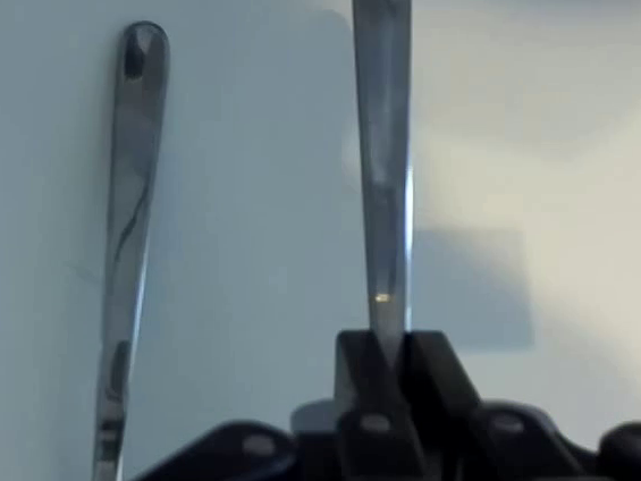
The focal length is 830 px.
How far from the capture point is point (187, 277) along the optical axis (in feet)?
0.685

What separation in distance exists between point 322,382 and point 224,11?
102 millimetres

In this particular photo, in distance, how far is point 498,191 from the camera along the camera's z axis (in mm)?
230

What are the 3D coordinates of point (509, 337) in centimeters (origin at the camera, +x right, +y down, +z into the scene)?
(4.9, 2.6, 22.2)

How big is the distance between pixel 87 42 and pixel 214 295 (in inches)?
2.92

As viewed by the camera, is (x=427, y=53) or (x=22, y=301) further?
(x=427, y=53)

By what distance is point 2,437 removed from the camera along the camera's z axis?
0.628 ft

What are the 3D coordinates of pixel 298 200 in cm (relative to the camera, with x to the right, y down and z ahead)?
(-0.6, -1.0, 21.9)

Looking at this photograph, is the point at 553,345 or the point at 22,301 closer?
the point at 22,301

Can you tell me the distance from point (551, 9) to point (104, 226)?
5.43 inches

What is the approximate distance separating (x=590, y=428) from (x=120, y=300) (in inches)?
4.94

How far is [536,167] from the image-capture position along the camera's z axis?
0.234m

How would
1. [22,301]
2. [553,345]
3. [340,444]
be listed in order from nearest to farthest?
[340,444]
[22,301]
[553,345]

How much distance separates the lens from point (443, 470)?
5.40 inches

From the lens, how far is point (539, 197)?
23.2cm

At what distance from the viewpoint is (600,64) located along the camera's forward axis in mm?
244

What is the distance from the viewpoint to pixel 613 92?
24.3 centimetres
